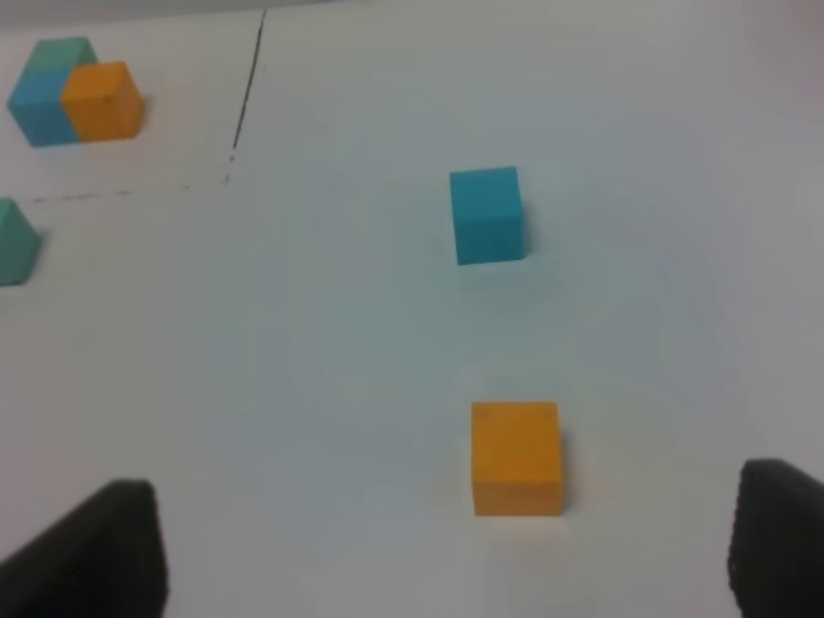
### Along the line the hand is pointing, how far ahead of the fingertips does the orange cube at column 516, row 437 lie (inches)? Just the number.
8.0

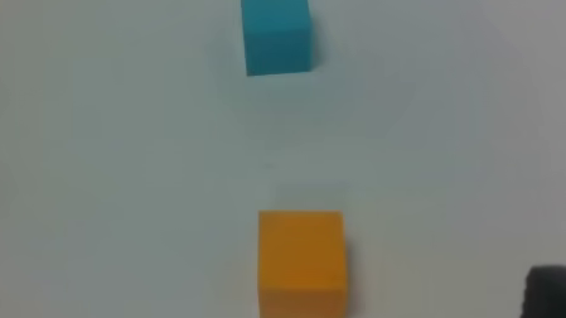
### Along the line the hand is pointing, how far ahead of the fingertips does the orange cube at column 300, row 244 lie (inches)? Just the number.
8.0

